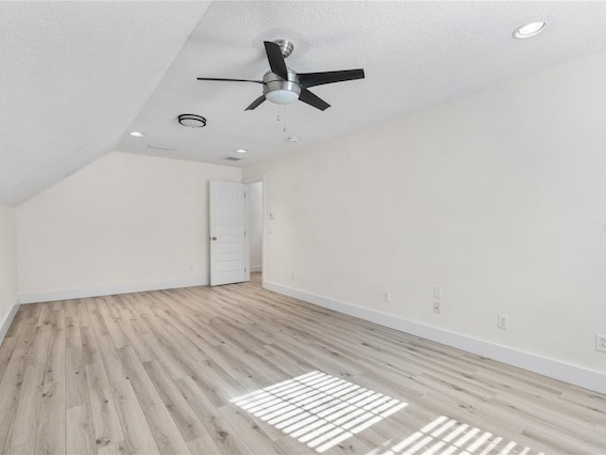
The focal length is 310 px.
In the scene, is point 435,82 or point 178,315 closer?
point 435,82

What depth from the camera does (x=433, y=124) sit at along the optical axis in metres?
3.24

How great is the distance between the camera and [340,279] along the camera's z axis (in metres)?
4.33

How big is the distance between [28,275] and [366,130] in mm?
5292

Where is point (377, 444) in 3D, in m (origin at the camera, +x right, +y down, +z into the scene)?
(0.41, 1.20, 1.71)

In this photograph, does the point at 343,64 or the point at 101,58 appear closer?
the point at 101,58

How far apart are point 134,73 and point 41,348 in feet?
9.29

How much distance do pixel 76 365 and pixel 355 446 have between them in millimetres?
2384

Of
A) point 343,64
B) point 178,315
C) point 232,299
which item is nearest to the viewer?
point 343,64

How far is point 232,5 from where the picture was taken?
1.71 meters

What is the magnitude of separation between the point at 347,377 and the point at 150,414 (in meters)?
1.41

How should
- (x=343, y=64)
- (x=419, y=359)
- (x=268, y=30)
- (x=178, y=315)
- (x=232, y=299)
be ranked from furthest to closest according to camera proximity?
1. (x=232, y=299)
2. (x=178, y=315)
3. (x=419, y=359)
4. (x=343, y=64)
5. (x=268, y=30)

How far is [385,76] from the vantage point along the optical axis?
255 centimetres

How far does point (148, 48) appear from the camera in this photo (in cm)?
151

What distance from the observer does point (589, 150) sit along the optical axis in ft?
7.59

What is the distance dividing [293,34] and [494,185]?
2.14m

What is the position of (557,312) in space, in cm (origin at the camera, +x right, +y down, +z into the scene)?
(201, 67, 247)

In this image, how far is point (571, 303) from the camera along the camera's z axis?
7.90 feet

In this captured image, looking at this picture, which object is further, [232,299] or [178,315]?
[232,299]

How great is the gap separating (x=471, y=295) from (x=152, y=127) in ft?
13.3

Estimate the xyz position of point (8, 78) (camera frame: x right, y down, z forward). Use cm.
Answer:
(-106, -54, 111)

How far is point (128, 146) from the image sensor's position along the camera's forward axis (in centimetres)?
482

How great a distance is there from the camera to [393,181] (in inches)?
143
